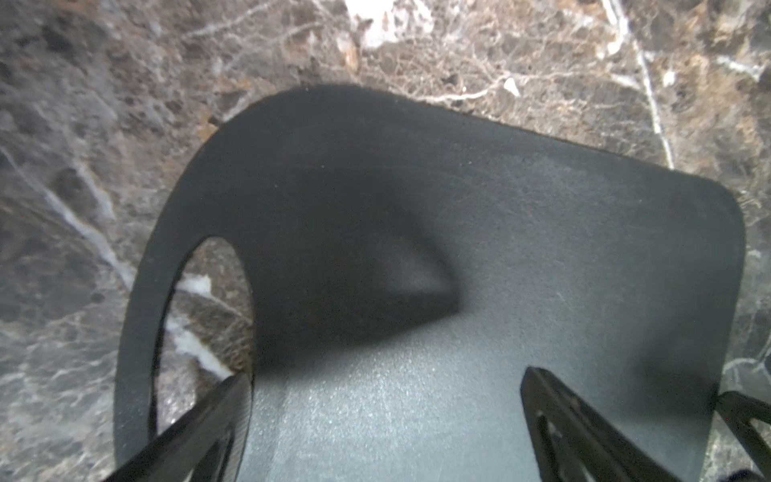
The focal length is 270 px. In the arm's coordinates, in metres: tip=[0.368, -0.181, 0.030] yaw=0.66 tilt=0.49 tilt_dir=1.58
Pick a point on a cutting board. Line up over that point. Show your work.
Cutting board: pixel (542, 234)
Going straight down, the gripper lands at: (370, 365)
Error right in the image ≈ 0.084 m
Error up in the image ≈ 0.048 m
Image right, in the arm's axes = (cos(yaw), sin(yaw)) = (cos(0.66), sin(0.66)) = (0.790, 0.613)
Image up, in the arm's axes = (-sin(yaw), cos(yaw)) = (-0.613, 0.790)
Move = error right * image right + error up * image up = 0.084 * (0.790, 0.613) + 0.048 * (-0.613, 0.790) = (0.037, 0.089) m
New position = tip + move = (0.368, -0.181) + (0.037, 0.089) = (0.405, -0.092) m
Length of the move = sqrt(0.037^2 + 0.089^2) = 0.096 m
Lined up before the move (within 0.02 m)? 0.096 >= 0.02, so no
